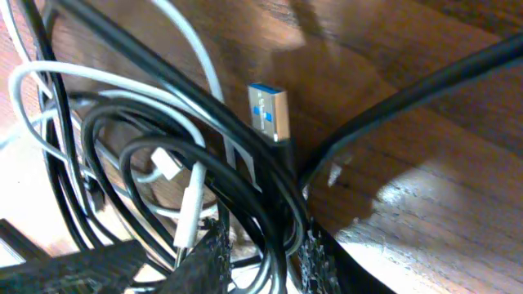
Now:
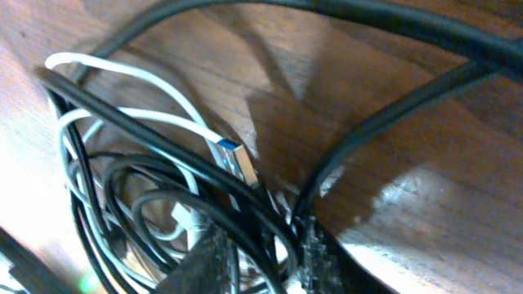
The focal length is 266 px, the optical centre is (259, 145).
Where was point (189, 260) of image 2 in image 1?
on the gripper
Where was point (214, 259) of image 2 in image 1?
on the gripper
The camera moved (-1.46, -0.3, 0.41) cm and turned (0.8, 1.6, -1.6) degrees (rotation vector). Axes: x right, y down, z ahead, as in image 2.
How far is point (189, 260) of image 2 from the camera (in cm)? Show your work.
Same point in image 1: it moves with the camera, so can't triangulate
Depth by eye ~ 7.0 cm
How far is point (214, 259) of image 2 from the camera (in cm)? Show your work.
Same point in image 1: it moves with the camera, so can't triangulate
Depth by eye ~ 7.9 cm
